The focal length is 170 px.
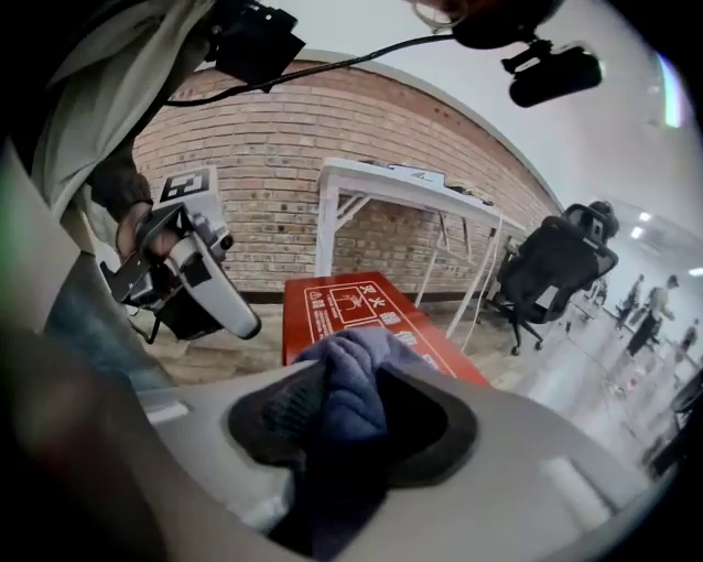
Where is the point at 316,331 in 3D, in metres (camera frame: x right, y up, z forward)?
(-0.042, -0.060, 0.192)

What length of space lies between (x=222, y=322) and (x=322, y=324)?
0.115 metres

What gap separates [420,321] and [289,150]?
0.971 meters

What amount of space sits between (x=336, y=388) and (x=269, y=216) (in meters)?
0.964

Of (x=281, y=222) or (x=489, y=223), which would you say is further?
(x=281, y=222)

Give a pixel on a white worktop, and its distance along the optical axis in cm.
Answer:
(385, 176), 31.3 cm

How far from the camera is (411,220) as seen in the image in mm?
1017

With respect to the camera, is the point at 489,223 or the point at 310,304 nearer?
the point at 310,304

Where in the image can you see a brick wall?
(274, 164)

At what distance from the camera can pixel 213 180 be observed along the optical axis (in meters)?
0.121

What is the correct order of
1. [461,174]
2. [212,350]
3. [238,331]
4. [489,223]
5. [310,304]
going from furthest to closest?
[461,174] → [212,350] → [489,223] → [310,304] → [238,331]

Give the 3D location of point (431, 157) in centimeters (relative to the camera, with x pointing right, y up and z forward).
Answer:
(50.2, 78.3, 84.4)

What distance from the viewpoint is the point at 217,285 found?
0.366 ft

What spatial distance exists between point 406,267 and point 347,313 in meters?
1.040

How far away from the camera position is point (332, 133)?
27.64 inches

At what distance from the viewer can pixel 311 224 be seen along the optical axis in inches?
35.67

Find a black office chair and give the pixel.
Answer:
[554,263]

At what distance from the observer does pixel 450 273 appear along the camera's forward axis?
1.303 metres

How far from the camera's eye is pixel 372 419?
83 mm

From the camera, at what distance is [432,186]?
13.22 inches
